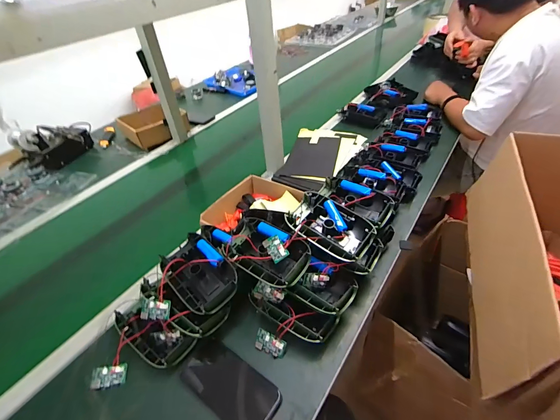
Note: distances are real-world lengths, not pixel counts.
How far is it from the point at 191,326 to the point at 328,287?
0.798 feet

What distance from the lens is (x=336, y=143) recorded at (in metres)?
0.995

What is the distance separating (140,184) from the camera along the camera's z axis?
105.2 cm

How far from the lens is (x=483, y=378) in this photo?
49.9 centimetres

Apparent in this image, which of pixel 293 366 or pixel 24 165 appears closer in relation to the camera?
pixel 293 366

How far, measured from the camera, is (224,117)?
1227mm

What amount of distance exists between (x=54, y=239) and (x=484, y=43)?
167.1 cm

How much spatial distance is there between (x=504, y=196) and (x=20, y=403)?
0.943 m

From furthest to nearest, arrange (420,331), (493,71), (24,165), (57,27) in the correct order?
1. (420,331)
2. (24,165)
3. (493,71)
4. (57,27)

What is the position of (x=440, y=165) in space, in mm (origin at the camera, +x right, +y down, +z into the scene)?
(463, -129, 884)

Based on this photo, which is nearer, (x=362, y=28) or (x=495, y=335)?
(x=495, y=335)

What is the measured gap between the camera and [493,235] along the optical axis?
603 mm

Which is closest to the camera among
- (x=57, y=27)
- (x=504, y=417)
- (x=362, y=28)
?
(x=57, y=27)

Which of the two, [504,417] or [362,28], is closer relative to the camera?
[504,417]

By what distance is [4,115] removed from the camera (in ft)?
6.700

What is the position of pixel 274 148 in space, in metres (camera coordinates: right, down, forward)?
(-0.017, -0.175, 0.874)

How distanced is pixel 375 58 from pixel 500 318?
6.907 ft

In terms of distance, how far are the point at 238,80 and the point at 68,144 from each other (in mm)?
817

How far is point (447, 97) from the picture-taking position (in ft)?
3.588

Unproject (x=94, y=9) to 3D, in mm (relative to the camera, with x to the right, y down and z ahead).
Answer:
(-266, -289, 440)

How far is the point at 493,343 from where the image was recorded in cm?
50.2

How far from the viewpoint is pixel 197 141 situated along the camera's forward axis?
117.7 centimetres

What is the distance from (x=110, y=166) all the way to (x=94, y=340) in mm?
700
